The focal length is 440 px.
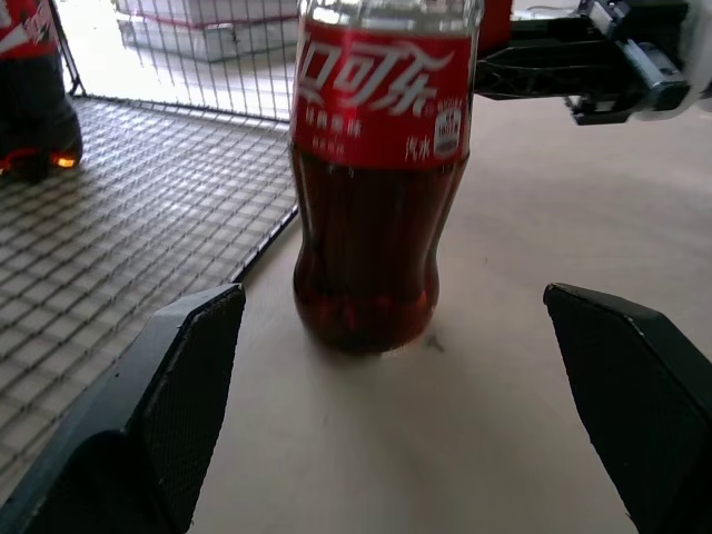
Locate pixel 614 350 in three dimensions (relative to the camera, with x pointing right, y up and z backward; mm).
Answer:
(45, -15, -76)

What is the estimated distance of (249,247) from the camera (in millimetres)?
241

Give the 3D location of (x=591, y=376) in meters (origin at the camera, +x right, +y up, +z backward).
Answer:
(0.045, -0.021, -0.084)

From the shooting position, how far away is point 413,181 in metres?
0.142

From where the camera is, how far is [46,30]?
275 millimetres

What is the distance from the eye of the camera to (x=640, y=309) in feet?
0.254

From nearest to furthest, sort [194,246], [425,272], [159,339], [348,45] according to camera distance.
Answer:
[159,339], [348,45], [425,272], [194,246]

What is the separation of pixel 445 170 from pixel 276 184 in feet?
0.583

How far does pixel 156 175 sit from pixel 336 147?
0.220 meters

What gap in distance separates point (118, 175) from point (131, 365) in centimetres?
29.1

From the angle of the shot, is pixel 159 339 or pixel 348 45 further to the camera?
pixel 348 45

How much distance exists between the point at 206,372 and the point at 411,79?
0.098 m

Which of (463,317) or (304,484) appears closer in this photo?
(304,484)

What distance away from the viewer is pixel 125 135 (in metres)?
0.361

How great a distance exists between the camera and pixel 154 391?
0.061 metres

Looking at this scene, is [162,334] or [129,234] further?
[129,234]

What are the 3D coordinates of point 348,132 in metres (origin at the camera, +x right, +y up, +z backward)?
(-0.002, 0.041, -0.135)

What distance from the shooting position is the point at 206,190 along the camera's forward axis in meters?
0.292

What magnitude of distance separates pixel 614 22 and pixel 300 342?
20.0 cm

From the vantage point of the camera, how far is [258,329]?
0.202 meters

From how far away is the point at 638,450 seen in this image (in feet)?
0.229

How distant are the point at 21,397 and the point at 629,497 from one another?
19.8 cm

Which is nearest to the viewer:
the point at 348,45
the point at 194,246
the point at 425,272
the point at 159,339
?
the point at 159,339
